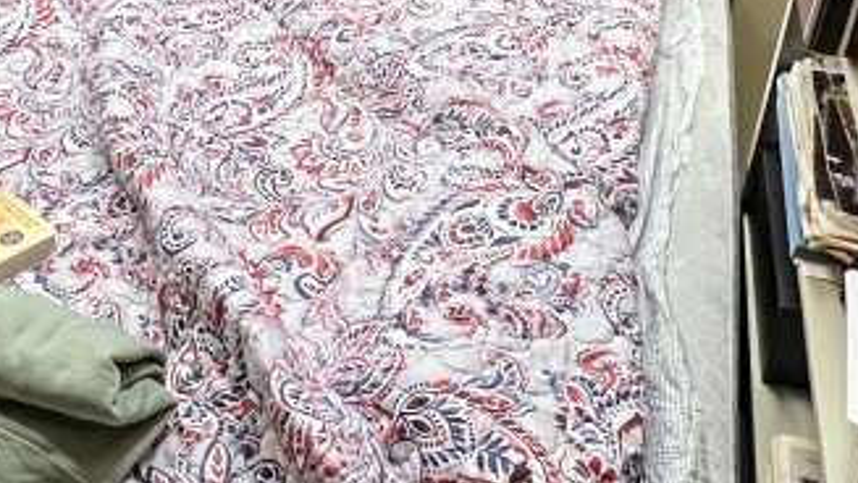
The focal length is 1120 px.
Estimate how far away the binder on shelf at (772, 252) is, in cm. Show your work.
Opposite edges: (764, 139), (795, 392)
True size ≈ 35.8 cm
Apparent size = √((795 − 764)² + (392 − 139)²) = 255 px
Depth = focal length × true size / apparent size = 1120 × 35.8 / 255 = 157.2 cm
